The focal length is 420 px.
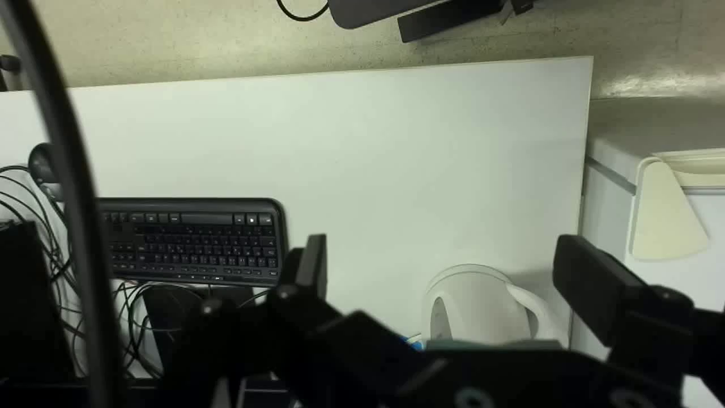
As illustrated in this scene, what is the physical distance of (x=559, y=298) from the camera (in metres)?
0.67

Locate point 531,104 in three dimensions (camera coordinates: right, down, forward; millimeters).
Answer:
(240, -145, 595)

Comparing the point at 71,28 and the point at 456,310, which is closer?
the point at 456,310

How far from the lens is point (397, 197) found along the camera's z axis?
67.7cm

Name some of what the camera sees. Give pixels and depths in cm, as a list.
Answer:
- keyboard [195, 243]: 73.9 cm

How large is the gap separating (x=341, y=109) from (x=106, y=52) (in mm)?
1329

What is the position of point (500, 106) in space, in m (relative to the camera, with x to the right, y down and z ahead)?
(0.199, -0.145, 0.604)

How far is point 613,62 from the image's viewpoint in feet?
4.12

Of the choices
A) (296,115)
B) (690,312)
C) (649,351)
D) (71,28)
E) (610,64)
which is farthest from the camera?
(71,28)

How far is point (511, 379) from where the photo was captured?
8.8 cm

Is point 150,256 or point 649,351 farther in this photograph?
point 150,256

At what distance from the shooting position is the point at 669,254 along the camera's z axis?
18.43 inches

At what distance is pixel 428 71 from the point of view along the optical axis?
2.007 feet

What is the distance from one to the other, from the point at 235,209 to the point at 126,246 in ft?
0.81

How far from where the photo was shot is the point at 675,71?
1238 millimetres

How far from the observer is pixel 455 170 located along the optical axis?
2.118 ft

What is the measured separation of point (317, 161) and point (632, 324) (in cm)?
61.0

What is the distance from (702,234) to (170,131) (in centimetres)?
77.3
